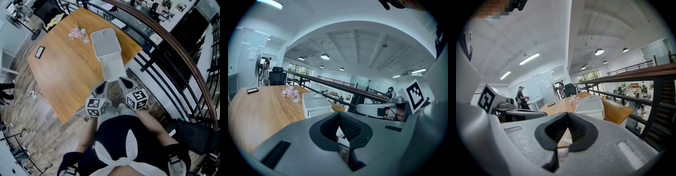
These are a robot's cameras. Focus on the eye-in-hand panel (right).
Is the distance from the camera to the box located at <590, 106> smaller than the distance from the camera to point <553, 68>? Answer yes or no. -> Yes.
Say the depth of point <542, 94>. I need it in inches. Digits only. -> 131.7
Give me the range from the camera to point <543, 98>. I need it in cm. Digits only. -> 329.7
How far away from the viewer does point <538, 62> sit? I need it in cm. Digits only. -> 340.8
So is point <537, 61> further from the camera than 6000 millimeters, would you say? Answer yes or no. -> No.
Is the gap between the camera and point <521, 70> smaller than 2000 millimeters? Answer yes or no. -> No.
